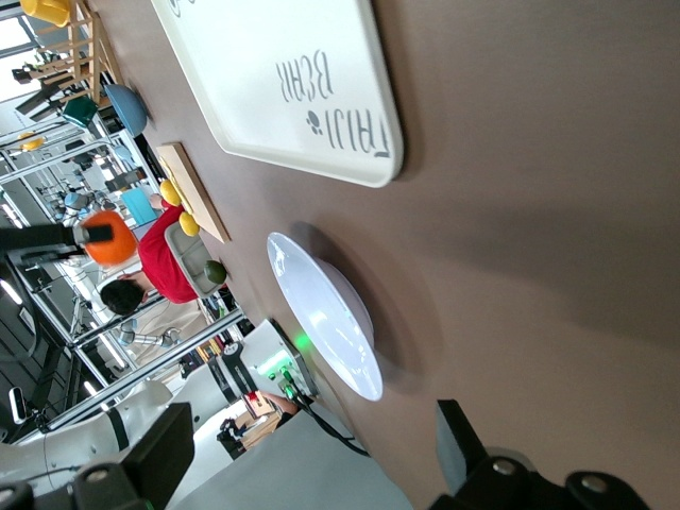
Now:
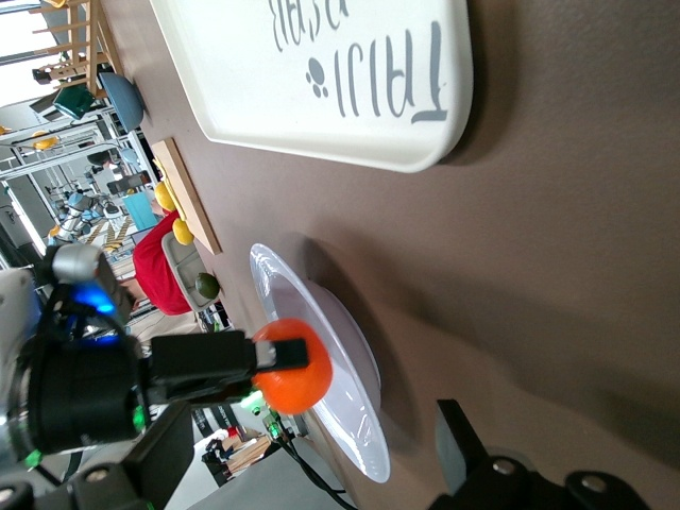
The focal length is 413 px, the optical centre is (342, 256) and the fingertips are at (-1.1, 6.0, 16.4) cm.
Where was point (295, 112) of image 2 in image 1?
[299, 140]
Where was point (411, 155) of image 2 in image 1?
[375, 176]
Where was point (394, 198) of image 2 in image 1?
[369, 200]
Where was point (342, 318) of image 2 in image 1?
[342, 283]
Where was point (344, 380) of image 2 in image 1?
[346, 332]
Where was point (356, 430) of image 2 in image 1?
[357, 368]
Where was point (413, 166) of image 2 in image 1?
[377, 183]
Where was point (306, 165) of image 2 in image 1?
[308, 175]
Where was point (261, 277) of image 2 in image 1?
[278, 258]
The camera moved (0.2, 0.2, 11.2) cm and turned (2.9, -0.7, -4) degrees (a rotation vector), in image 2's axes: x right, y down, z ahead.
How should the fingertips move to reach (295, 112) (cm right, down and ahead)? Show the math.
Same point in image 1: (299, 140)
Lens distortion: small
With the camera's turn undone = (299, 140) rotated by (-2.9, 0.7, 4) degrees = (312, 160)
Disparity in y = 160 - 112 = 48 px
Pixels from centre = 160 - 256 = -96 px
Depth = (focal length × move down - pixels from centre × move ahead) / disparity = (413 × 0.2 - (-96) × 11.2) / 48 = (82.6 - (-1075.2)) / 48 = 1157.8 / 48 = 24.1 cm
Right of the camera = (x - centre x) × depth / focal length = (295 - 342) × 24.1 / 413 = -2.7 cm
Down from the camera = (y - centre y) × depth / focal length = (112 - 256) × 24.1 / 413 = -8.4 cm
Offset = (right, down, depth) - fingertips = (-2.7, -8.4, 24.1) - (-1.1, 6.0, 16.4) = (-1.6, -14.4, 7.7) cm
Is that point where the fingertips would close? no
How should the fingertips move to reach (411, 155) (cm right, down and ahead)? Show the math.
Same point in image 1: (375, 176)
Lens distortion: small
With the camera's turn undone = (375, 176) rotated by (-2.9, 0.7, 4) degrees = (385, 200)
Disparity in y = 200 - 155 = 45 px
Pixels from centre = 200 - 256 = -56 px
Depth = (focal length × move down - pixels from centre × move ahead) / disparity = (413 × 0.2 - (-56) × 11.2) / 45 = (82.6 - (-627.2)) / 45 = 709.8 / 45 = 15.8 cm
Right of the camera = (x - centre x) × depth / focal length = (411 - 342) × 15.8 / 413 = 2.6 cm
Down from the camera = (y - centre y) × depth / focal length = (155 - 256) × 15.8 / 413 = -3.9 cm
Offset = (right, down, depth) - fingertips = (2.6, -3.9, 15.8) - (-1.1, 6.0, 16.4) = (3.7, -9.9, -0.6) cm
Is that point where the fingertips would close? no
